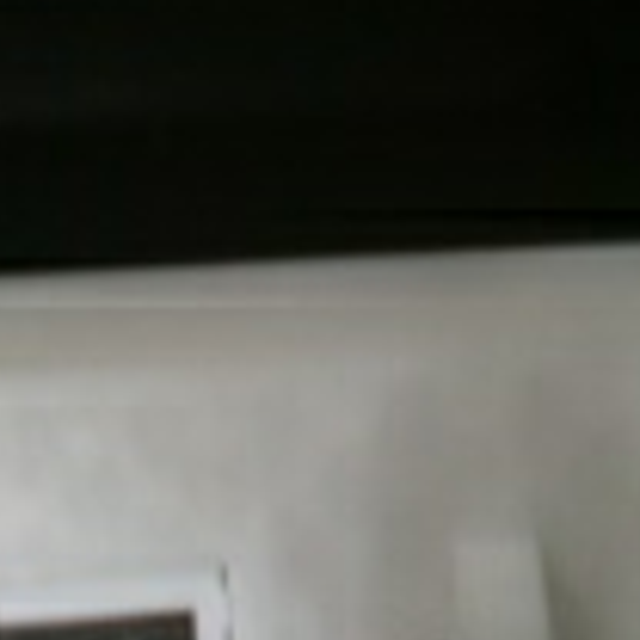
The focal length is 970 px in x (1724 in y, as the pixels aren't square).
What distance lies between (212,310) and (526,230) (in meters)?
0.031

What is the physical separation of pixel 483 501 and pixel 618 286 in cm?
1.6

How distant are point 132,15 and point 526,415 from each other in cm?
4.2

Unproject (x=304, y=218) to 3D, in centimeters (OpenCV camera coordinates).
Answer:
(-0.1, -0.5, 9.3)

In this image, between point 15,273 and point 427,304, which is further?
point 15,273

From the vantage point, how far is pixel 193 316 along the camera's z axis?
0.080m

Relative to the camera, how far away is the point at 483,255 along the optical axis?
0.092 meters

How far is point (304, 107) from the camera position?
9.1 centimetres

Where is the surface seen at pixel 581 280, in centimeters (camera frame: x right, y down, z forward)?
(2.3, -0.2, 8.2)

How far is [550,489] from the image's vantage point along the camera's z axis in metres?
0.075

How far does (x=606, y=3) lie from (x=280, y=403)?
0.120 feet

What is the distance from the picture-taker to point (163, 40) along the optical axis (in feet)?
0.298

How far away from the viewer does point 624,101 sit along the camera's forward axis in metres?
0.088

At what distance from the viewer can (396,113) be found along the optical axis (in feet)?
0.296

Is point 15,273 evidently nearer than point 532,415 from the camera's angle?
No

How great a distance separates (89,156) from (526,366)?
44mm

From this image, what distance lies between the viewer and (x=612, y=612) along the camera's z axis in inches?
3.01

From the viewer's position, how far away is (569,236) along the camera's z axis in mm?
92

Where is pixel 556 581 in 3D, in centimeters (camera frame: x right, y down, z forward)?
(1.9, 1.2, 7.6)
